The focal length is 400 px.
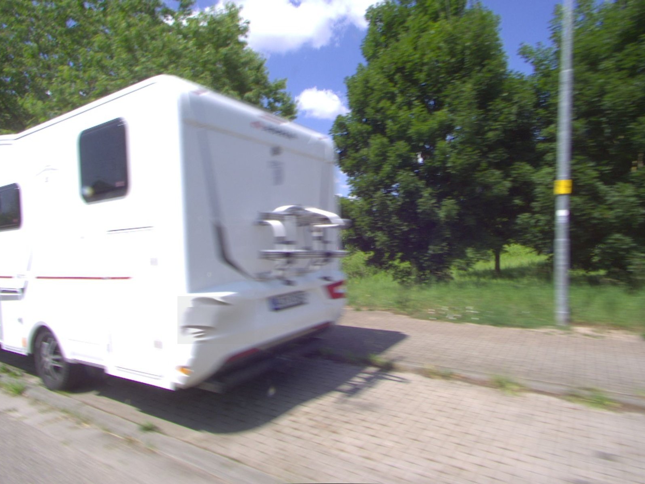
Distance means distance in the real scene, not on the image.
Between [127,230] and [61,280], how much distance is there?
128 cm

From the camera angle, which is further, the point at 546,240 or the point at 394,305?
the point at 546,240

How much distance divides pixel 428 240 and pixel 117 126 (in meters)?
11.9

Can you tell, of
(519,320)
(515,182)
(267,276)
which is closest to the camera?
(267,276)

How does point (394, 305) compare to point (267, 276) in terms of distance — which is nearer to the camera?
point (267, 276)

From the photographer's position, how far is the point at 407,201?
11750 mm

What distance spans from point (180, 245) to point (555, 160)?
11.2m

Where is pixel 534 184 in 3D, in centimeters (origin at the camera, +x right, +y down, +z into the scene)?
(618, -161, 1144)

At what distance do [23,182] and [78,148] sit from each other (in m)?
1.15

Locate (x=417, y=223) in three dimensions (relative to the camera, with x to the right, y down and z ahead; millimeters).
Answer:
(3357, -628, 13874)

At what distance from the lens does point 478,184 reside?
1089 cm

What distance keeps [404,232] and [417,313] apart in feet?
17.5

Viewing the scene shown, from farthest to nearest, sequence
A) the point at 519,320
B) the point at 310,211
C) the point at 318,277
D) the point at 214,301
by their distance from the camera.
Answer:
1. the point at 519,320
2. the point at 318,277
3. the point at 310,211
4. the point at 214,301

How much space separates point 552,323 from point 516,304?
1.05 metres

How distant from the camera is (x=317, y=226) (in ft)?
12.0

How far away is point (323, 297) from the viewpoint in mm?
4298

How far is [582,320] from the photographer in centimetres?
603

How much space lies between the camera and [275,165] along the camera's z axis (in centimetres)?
389

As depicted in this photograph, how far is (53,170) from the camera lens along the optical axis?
3898mm

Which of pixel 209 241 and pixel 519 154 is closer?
pixel 209 241

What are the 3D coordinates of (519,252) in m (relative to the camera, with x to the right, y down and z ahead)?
(21.07, 1.07, 41.91)

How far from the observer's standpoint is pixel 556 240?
10.9m

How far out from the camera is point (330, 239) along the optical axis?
4562 mm
